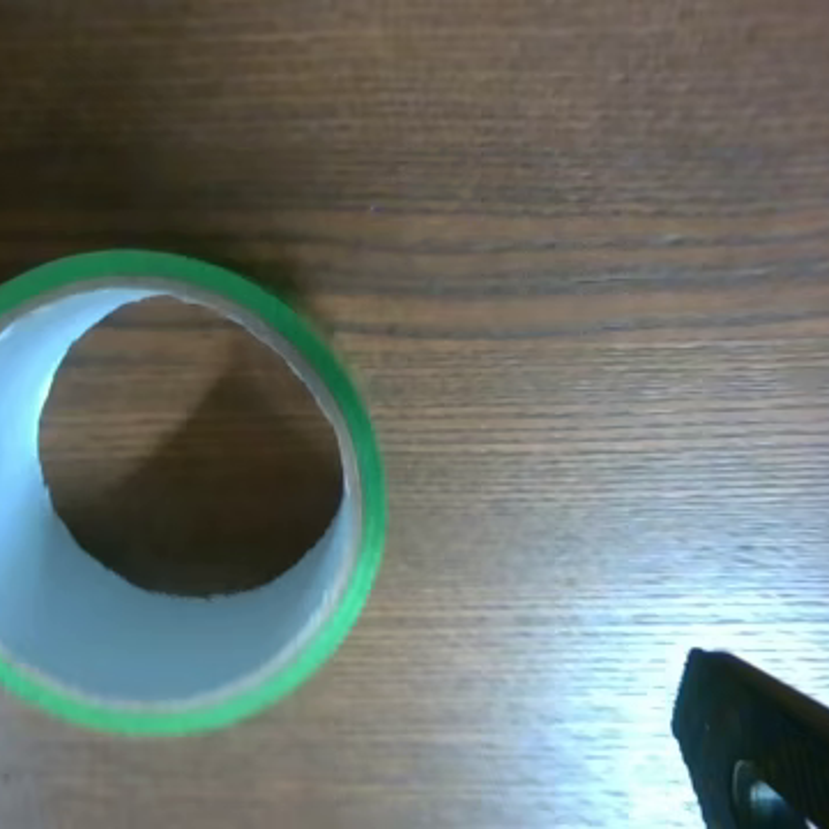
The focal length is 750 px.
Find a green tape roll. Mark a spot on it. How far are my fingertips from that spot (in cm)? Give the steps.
Where the fingertips would meet: at (325, 686), depth ≈ 9.5 cm
Green tape roll: at (137, 659), depth ≈ 15.9 cm
Ahead = object depth - fingertip depth = 15.9 - 9.5 = 6.4 cm
Right of the fingertips ≈ -4.0 cm
Down from the fingertips ≈ 1.8 cm
Total distance = √(ahead² + right² + down²) = √(6.4² + (-4.0)² + 1.8²) = 7.8 cm
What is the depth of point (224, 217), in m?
0.175
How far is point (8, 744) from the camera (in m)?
0.197
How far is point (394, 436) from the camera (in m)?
0.182
